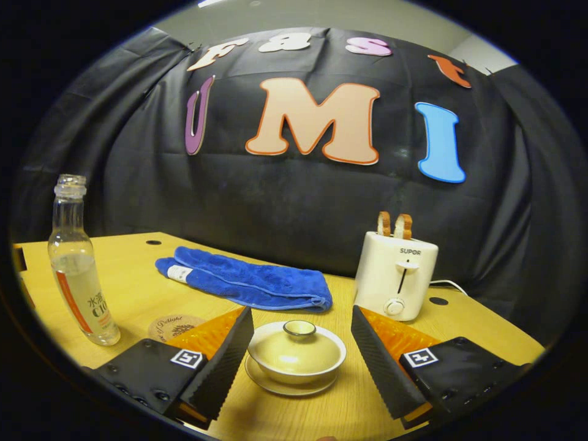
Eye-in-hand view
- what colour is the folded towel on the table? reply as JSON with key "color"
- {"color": "blue"}
- Depth to the point at (223,133), please.
- Roughly 553 millimeters
- Is the point at (230,275) further back in the scene than the point at (274,253)? (yes/no)
- No
- Distance from camera to the point at (162,181): does it exceed 500 millimeters? (yes/no)
- Yes
- From the camera's viewpoint, is the white toaster at (395,275) closer in than the folded blue towel at (247,283)? (yes/no)
- Yes
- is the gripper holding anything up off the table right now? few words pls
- No, nothing lifted
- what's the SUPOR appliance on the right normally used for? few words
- Toasting bread
